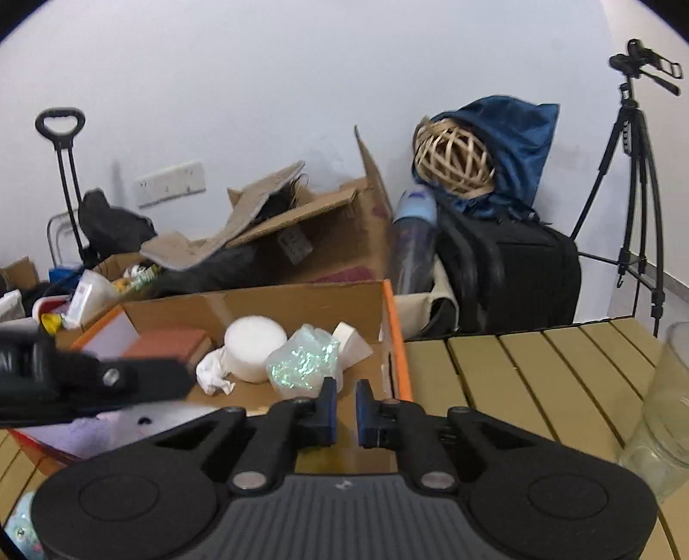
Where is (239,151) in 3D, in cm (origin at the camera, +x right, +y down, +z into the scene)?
(-28.5, -42.6, 75.0)

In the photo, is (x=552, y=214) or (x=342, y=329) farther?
(x=552, y=214)

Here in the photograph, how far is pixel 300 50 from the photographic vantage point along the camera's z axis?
0.619 meters

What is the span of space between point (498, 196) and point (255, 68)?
68.9cm

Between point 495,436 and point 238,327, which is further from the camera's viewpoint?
point 238,327

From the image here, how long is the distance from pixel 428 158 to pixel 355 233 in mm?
331

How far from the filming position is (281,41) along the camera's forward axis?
604 mm

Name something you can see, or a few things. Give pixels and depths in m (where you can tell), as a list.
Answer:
- slatted table (538, 375): 0.251 m
- white plush toy (164, 418)
- yellow plush toy (316, 461)
- black bag (517, 267): 0.479 m
- drinking glass (663, 414)

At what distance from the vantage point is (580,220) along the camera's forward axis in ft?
2.067

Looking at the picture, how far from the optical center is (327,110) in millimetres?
701

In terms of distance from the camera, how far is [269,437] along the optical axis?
0.072m

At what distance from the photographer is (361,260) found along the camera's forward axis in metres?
0.465

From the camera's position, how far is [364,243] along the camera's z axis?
46.2cm

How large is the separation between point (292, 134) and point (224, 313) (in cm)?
61.4

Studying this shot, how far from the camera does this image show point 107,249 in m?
0.618

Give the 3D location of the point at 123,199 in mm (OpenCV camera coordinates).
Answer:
(-706, -355, 792)

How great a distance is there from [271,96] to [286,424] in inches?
33.75
